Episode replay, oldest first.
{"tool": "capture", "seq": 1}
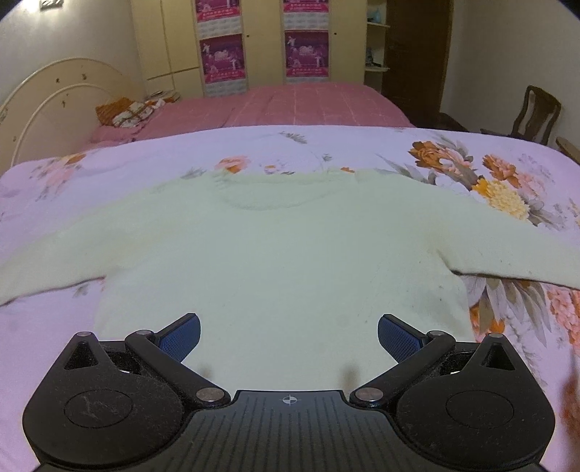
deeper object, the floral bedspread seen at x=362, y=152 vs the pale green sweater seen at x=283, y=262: floral bedspread
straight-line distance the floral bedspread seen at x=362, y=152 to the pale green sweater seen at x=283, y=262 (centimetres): 27.3
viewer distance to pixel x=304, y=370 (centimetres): 19.7
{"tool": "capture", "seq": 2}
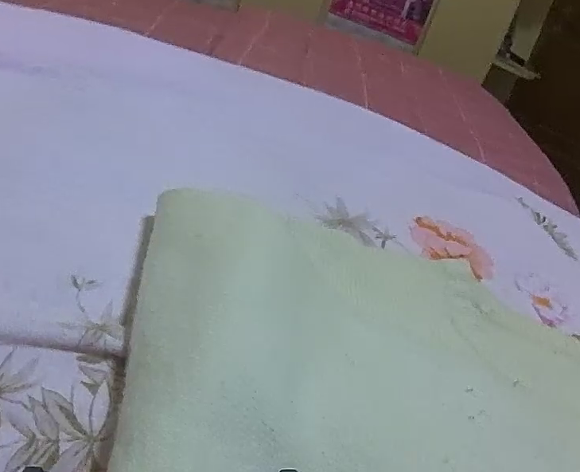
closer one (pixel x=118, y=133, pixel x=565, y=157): pixel x=118, y=133
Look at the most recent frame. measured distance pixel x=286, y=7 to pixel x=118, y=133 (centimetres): 229.0
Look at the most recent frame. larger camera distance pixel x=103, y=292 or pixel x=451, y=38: pixel x=451, y=38
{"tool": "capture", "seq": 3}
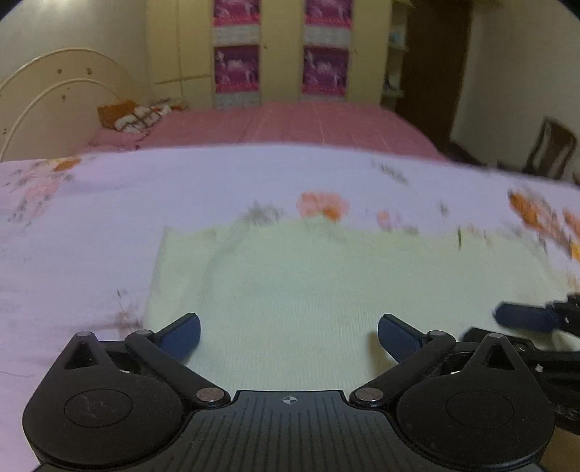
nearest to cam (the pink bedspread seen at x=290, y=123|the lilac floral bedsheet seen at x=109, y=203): lilac floral bedsheet
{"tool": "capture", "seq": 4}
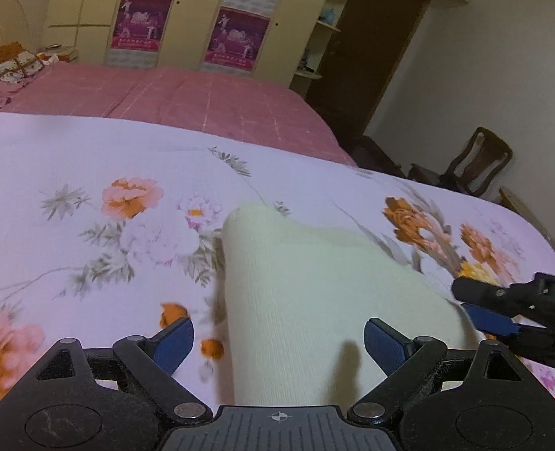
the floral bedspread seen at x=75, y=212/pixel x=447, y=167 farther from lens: pixel x=447, y=167
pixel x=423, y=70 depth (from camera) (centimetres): 269.1
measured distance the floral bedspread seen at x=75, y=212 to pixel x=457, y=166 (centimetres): 262.5
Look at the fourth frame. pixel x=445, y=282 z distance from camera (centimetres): 32.2
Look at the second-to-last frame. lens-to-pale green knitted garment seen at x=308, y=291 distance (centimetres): 19.0
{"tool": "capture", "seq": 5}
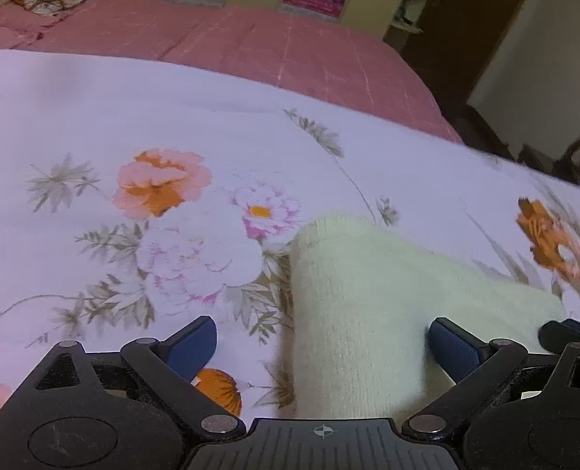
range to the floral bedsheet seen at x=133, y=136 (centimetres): 21.5
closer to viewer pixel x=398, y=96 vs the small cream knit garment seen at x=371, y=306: small cream knit garment seen at x=371, y=306
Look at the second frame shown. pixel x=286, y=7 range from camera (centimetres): 239.8
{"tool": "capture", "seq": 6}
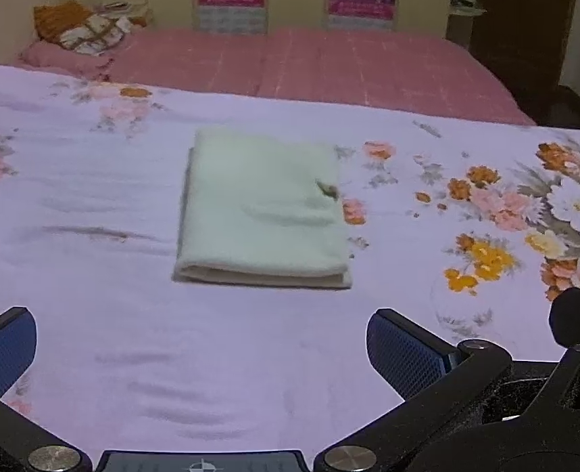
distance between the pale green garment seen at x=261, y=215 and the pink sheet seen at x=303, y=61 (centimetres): 146.6
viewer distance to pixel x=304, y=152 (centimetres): 70.6
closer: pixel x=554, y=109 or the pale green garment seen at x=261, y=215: pale green garment seen at x=261, y=215
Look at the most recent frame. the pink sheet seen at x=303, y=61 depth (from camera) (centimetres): 191.6
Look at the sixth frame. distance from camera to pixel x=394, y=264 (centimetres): 58.0
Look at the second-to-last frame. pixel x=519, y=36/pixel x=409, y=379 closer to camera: pixel x=409, y=379
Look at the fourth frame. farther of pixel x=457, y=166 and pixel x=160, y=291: pixel x=457, y=166
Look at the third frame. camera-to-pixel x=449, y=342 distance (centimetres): 8.6
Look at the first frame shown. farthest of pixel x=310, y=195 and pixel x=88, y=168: pixel x=88, y=168
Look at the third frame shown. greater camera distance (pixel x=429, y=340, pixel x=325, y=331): pixel x=325, y=331
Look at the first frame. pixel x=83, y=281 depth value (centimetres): 26.4
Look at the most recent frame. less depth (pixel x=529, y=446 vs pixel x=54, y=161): pixel x=529, y=446
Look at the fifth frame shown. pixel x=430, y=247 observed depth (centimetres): 22.5
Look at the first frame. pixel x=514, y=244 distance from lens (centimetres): 27.5
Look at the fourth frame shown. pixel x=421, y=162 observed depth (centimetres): 273.1
